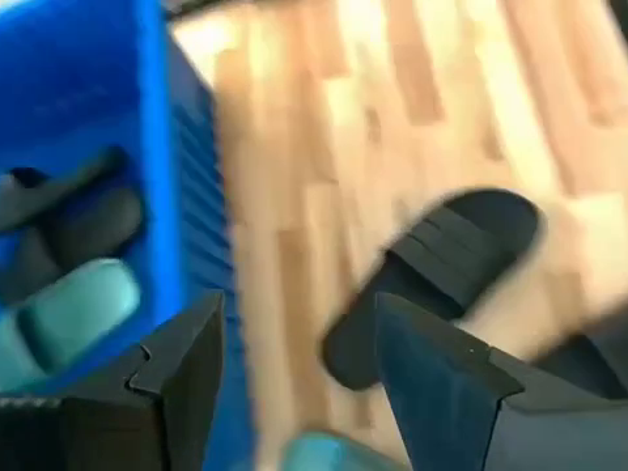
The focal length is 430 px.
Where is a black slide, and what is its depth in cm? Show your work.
Position in the image: (470, 237)
Endpoints: (332, 375), (513, 194)
Size in pixels = √((513 − 332)² + (375 − 194)²) = 256 px
True size ≈ 25.6 cm
Depth = focal length × true size ÷ size in pixels = 430 × 25.6 ÷ 256 = 43.0 cm
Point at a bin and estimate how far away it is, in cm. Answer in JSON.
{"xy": [60, 79], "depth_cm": 57.5}
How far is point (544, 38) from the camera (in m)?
0.47
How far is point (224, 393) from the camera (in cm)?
41.1
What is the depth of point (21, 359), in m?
0.48
